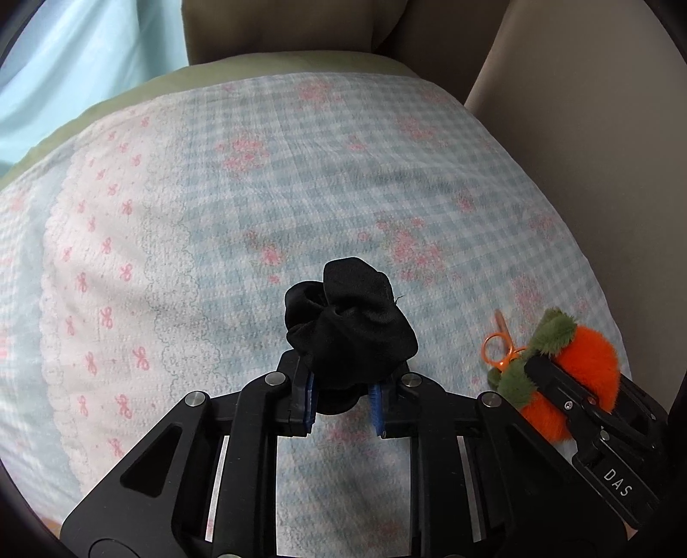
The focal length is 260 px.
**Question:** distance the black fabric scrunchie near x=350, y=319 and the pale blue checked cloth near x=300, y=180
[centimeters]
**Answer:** Just about 19.8 centimeters.

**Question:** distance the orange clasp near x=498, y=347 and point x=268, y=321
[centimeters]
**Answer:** Just about 18.5 centimeters.

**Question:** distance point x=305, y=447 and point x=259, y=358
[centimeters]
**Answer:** Just about 6.9 centimeters.

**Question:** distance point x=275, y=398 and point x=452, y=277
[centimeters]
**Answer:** Just about 18.5 centimeters.

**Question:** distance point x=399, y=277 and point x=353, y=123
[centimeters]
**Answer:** Just about 21.2 centimeters.

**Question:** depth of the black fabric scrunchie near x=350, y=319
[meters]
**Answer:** The black fabric scrunchie near x=350, y=319 sits about 0.078 meters away.

